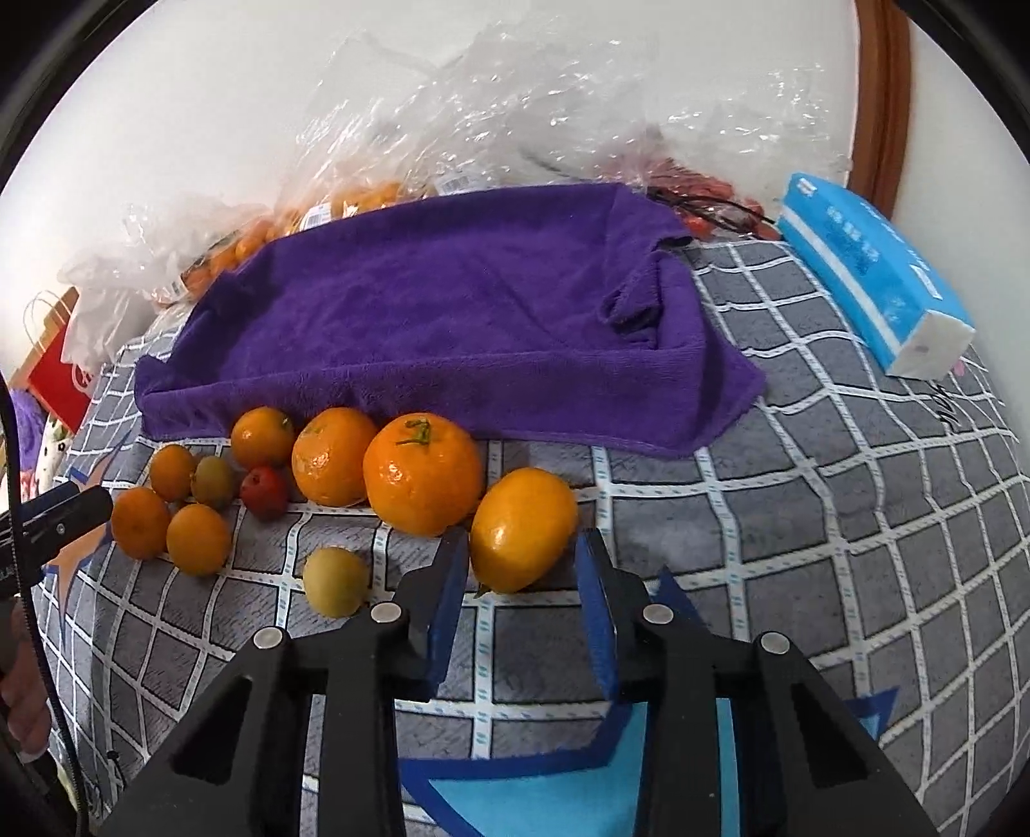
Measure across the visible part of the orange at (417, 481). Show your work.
Real size ≈ 4.2 cm
Opposite edges: (392, 525), (453, 423)
Size in pixels = sqrt((453 - 392)^2 + (525 - 423)^2) = 119 px
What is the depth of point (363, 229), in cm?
28.4
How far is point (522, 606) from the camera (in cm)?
12.3
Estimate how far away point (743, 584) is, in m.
0.112
